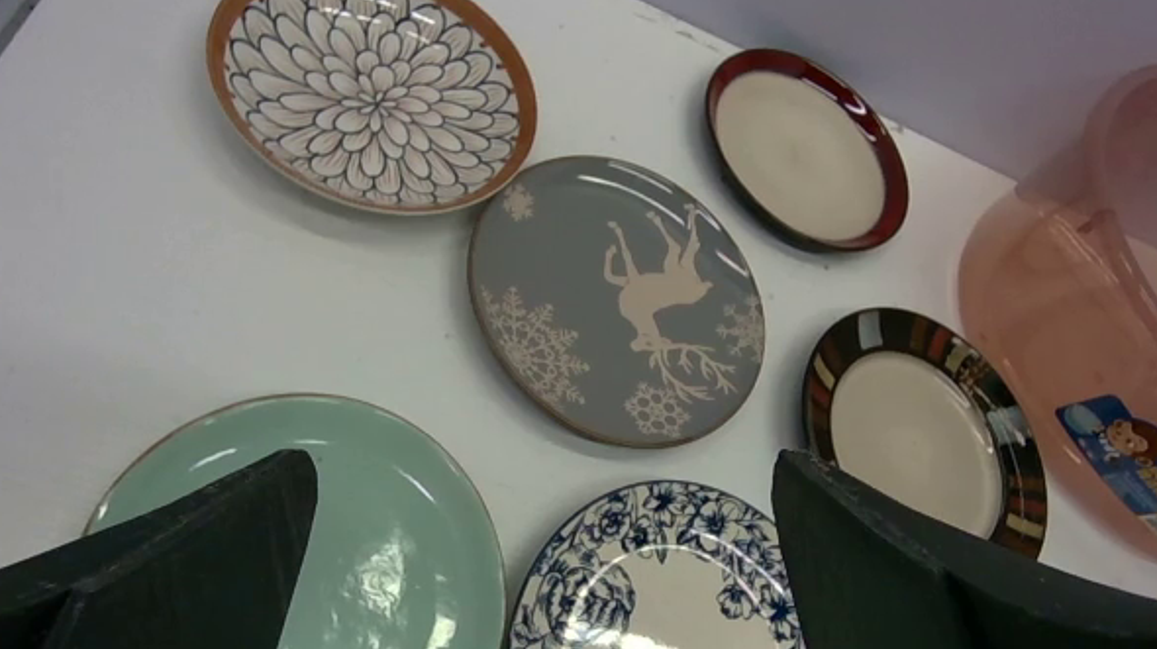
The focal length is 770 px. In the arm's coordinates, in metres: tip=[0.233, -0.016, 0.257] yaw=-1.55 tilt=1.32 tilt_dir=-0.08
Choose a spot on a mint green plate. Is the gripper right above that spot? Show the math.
Mint green plate: at (391, 644)
Where the gripper would land: (365, 619)
Offset right in the picture ~ 0.014 m
Offset up in the picture ~ -0.011 m
Picture right, in the arm's axes = (cos(yaw), sin(yaw)) = (cos(-1.55), sin(-1.55)) = (0.021, -1.000)
Picture up, in the arm's axes = (-sin(yaw), cos(yaw)) = (1.000, 0.021)
Move = offset right * picture right + offset up * picture up = 0.014 * (0.021, -1.000) + (-0.011) * (1.000, 0.021) = (-0.011, -0.014) m
Target = tip + move = (0.233, -0.016) + (-0.011, -0.014) = (0.222, -0.030) m
Length of the move = sqrt((-0.011)**2 + (-0.014)**2) = 0.018 m
Lined up (within 0.02 m)? 0.018 < 0.02, so yes
